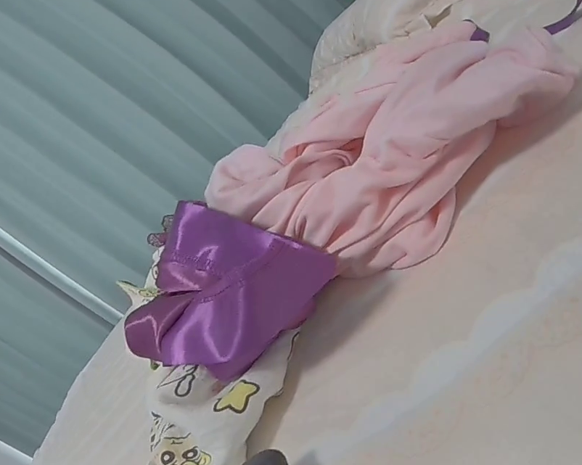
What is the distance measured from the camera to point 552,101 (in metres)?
0.17

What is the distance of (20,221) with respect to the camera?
1485mm

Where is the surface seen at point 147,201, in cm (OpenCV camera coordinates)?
(-58.7, -14.5, 153.1)

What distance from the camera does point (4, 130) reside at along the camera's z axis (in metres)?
1.36

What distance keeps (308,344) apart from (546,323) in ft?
0.42

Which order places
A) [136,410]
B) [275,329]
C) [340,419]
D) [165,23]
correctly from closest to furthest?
[340,419] < [275,329] < [136,410] < [165,23]

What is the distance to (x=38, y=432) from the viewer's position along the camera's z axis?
1900 mm

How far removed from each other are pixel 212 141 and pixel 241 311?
4.615 ft

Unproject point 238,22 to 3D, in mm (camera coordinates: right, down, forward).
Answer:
(-181, -777, 1345)

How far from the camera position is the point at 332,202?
0.20 metres

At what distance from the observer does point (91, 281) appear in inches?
63.68

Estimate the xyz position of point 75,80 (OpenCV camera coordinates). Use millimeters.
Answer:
(-805, -623, 1338)

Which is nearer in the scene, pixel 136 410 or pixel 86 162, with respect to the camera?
pixel 136 410

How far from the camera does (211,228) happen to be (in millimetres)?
219

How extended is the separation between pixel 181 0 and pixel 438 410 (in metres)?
1.56

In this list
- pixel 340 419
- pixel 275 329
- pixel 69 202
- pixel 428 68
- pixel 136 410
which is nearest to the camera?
pixel 340 419

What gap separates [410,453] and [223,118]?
4.828 ft

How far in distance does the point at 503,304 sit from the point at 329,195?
103mm

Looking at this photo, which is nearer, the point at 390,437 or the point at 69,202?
the point at 390,437

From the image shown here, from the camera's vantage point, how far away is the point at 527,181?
0.16 metres

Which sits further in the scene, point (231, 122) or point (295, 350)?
point (231, 122)

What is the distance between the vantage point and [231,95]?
143.1cm

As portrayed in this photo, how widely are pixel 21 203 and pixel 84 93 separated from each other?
55.9cm
